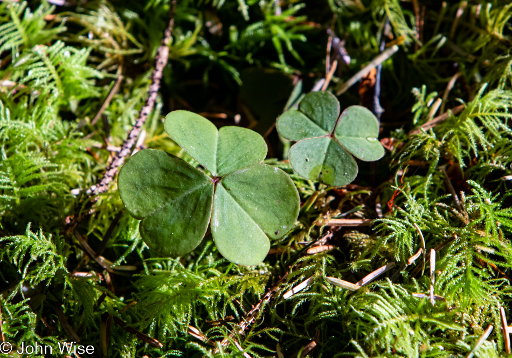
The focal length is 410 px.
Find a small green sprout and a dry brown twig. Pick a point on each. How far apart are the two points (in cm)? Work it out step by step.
Small green sprout: pixel (212, 195), depth ≈ 12.5 cm
Dry brown twig: pixel (254, 311), depth ≈ 13.1 cm
Gap in the image plane ≈ 4.0 cm
Depth gap = 13.1 − 12.5 = 0.6 cm
Total distance = √(gap in the image plane² + depth gap²) = √(4.0² + 0.6²) = 4.0 cm
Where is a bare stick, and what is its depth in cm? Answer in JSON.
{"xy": [134, 129], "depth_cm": 15.6}
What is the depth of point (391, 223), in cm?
13.6
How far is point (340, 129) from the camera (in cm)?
14.5
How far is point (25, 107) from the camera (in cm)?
15.9
